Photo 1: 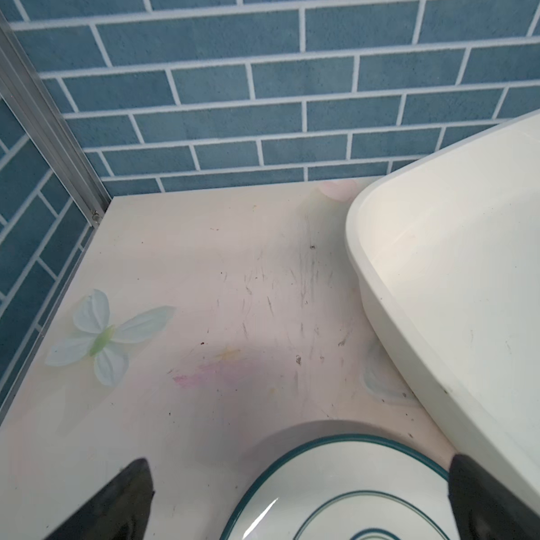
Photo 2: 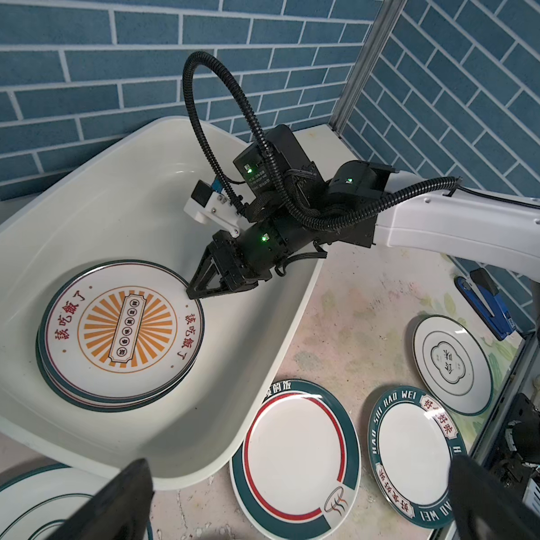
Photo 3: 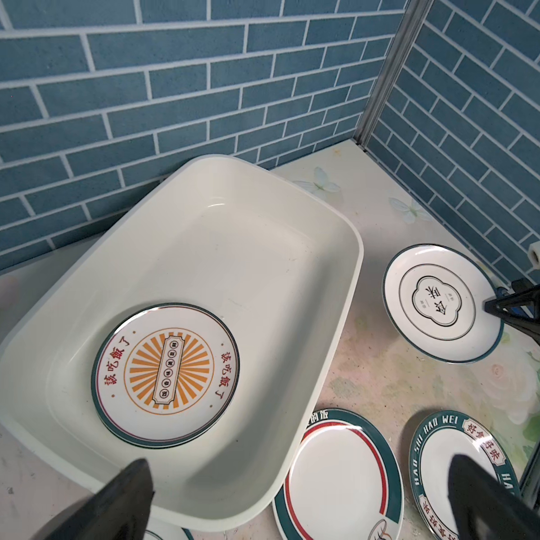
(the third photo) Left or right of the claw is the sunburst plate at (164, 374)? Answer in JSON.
{"value": "left"}
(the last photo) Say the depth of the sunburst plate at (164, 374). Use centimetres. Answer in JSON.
{"value_cm": 39.5}
